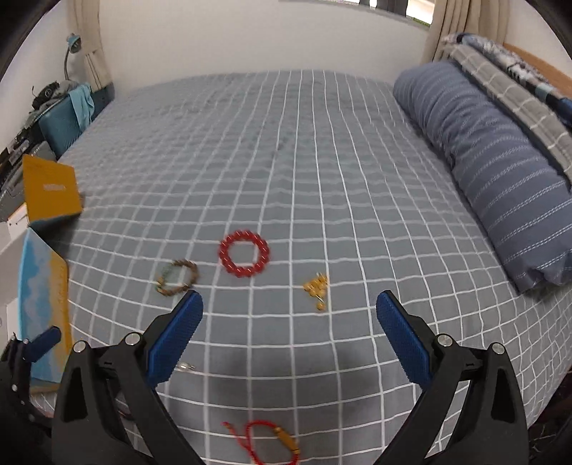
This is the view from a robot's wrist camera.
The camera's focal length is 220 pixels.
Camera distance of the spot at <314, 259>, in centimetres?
Seen from the camera, the spot at <314, 259> lies at a depth of 29.9 centimetres.
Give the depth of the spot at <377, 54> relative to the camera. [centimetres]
From where the picture was taken, the spot at <377, 54> is about 69.9 centimetres away.
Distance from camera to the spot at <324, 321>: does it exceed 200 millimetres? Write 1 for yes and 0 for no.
1
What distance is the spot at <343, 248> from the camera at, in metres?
The distance from the camera to the spot at <343, 248> is 0.313 metres.
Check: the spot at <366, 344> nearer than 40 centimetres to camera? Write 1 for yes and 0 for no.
1
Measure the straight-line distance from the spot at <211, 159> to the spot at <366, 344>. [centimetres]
Going straight from the spot at <211, 159> to the spot at <366, 344> covers 46.3 centimetres.
